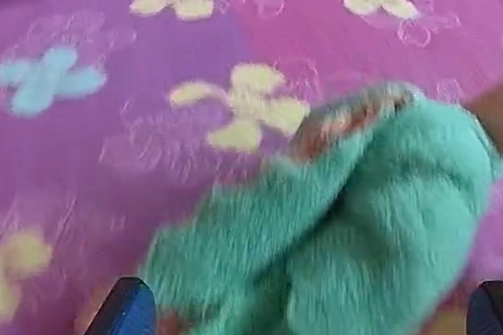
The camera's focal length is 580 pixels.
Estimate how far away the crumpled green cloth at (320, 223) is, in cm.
14.9
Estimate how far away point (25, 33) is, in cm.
21.7
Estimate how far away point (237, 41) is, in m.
0.231
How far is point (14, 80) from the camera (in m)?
0.202
